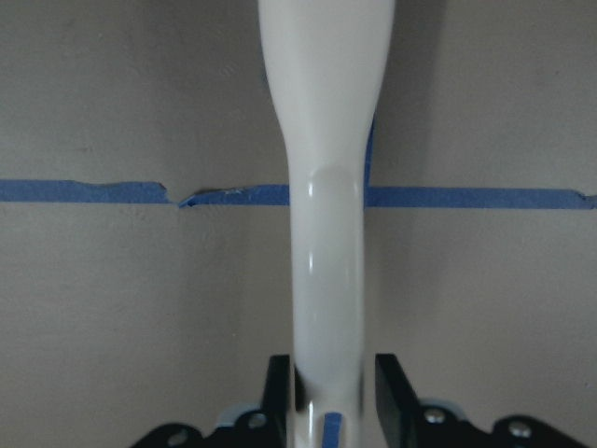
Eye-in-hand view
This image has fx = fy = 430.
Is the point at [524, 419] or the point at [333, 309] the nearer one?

Looking at the point at [524, 419] and the point at [333, 309], what sits nearer the lens is the point at [524, 419].

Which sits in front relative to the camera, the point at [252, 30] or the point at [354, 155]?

Of the point at [252, 30] and the point at [354, 155], the shallower in depth is the point at [354, 155].

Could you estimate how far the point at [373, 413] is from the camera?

Relative to the camera, the point at [373, 413] sits at a depth of 24.7 cm.

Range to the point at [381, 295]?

Measured from the camera, the point at [381, 295] is 21.4 cm away.

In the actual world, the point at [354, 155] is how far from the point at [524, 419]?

Measured in 3D, the distance from the point at [354, 155] to the point at [524, 419] is 8.3 cm.

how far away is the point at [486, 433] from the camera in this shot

The estimated depth of the point at [486, 433] from the camera is 11.0 cm.

